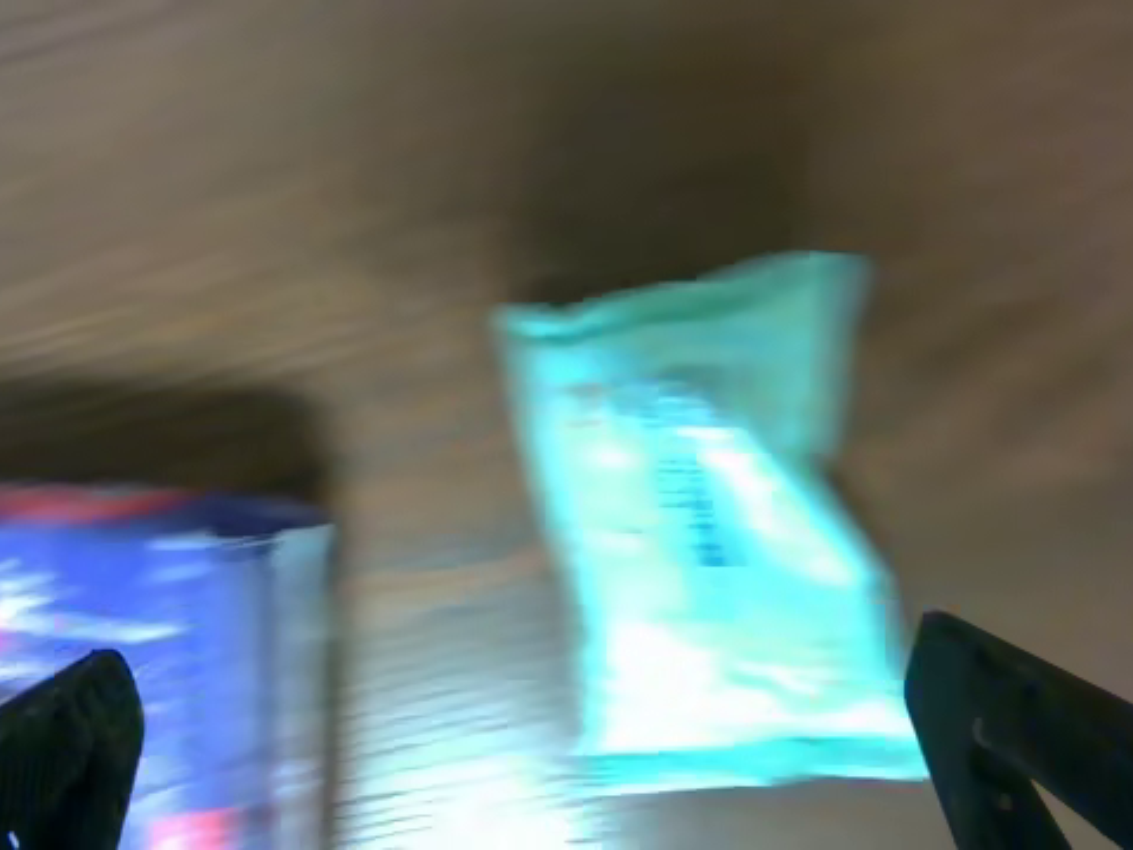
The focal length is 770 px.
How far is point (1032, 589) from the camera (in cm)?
19.4
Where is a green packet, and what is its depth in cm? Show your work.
Location: (673, 376)
Opposite edges: (679, 284), (738, 786)
Size in the image = √((738 − 679)² + (786 − 284)²) = 505 px
Actual size ≈ 13.0 cm
Distance = focal length × actual size ÷ size in the image = 770 × 13.0 ÷ 505 = 19.8 cm
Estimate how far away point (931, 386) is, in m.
0.198
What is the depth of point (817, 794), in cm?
20.1
